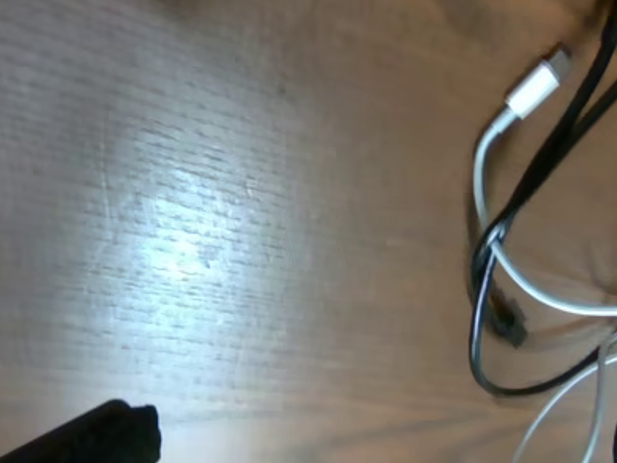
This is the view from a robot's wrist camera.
distance camera the surface at <123, 220>
In cm, please. Reply in plain English.
Roughly 17.2 centimetres.
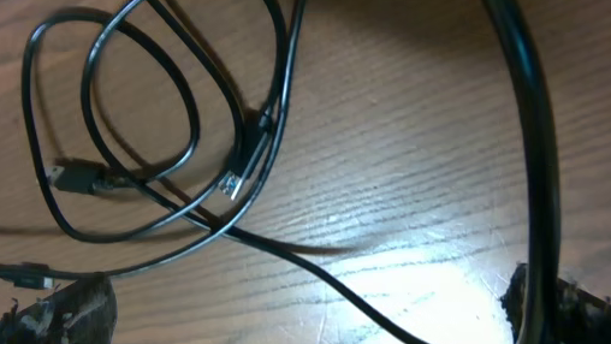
distance camera the surface at <428, 100>
In cm, please. Reply in plain English.
Roughly 17.4 centimetres.
